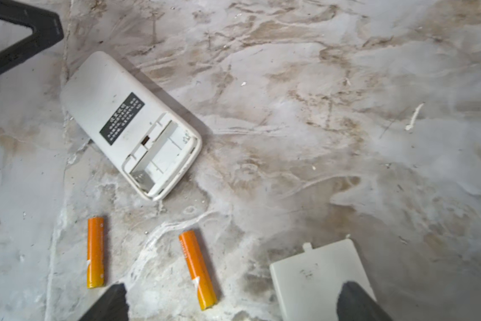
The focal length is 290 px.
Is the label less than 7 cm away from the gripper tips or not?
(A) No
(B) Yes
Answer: A
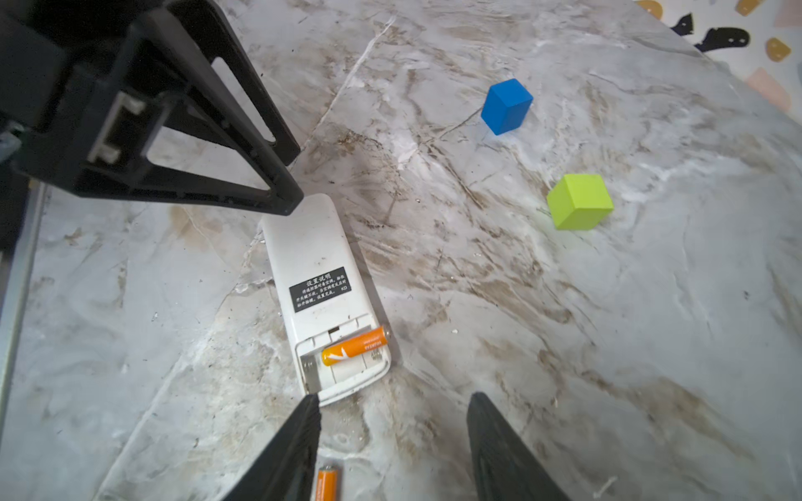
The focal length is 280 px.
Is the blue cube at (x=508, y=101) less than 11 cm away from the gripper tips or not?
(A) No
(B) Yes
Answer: A
